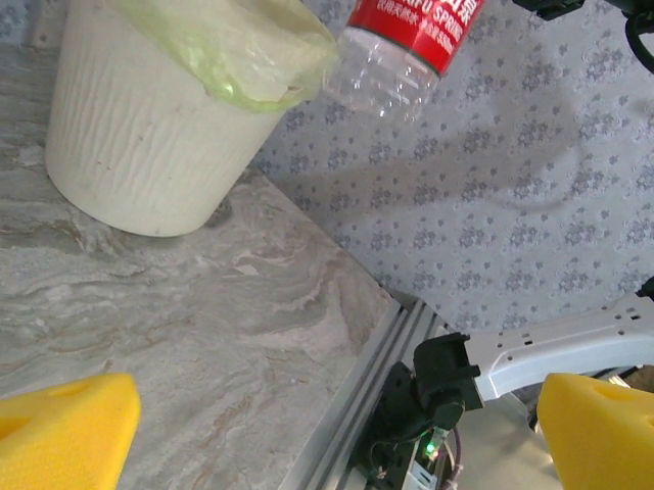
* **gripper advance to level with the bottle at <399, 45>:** 154 mm.
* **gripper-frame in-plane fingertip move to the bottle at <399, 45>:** 30 mm right; 76 mm up.
